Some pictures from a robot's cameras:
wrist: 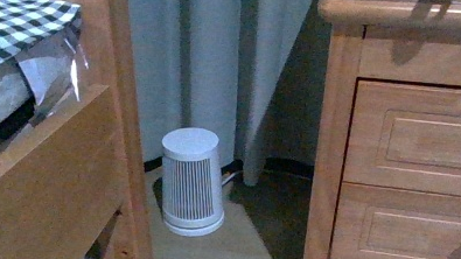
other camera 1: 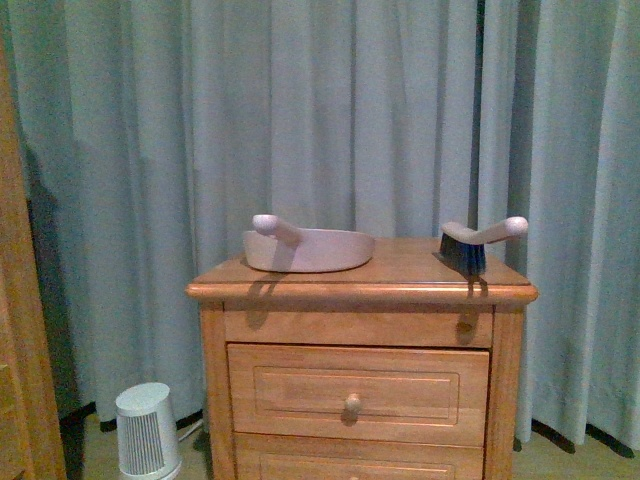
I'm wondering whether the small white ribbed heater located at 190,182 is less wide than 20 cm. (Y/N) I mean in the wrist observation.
Y
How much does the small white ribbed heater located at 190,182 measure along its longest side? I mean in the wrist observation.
21.8 cm
